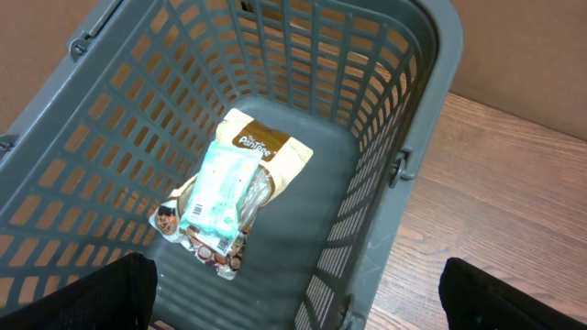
If the robot picked up the teal packet, which horizontal direction would it need to carry it to reach the basket seen at (x=335, y=68)?
Answer: Right
Hey, if I nudge the gripper 200 millimeters forward, are the fingertips going to end up short of the basket seen at (x=335, y=68)?
Answer: Yes
To place the teal packet at the basket seen at (x=335, y=68), would a person move it down or up in the picture?
Answer: Up
